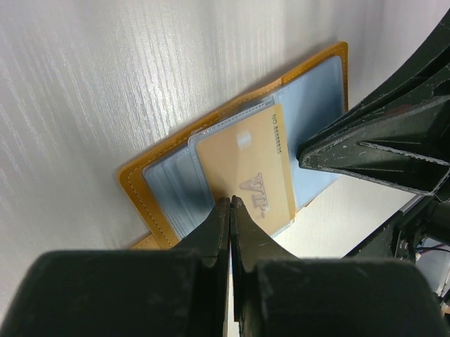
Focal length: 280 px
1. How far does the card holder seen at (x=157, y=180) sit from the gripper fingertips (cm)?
Looks like 4.2 centimetres.
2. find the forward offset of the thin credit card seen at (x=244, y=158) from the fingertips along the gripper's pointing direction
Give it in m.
0.020 metres forward.
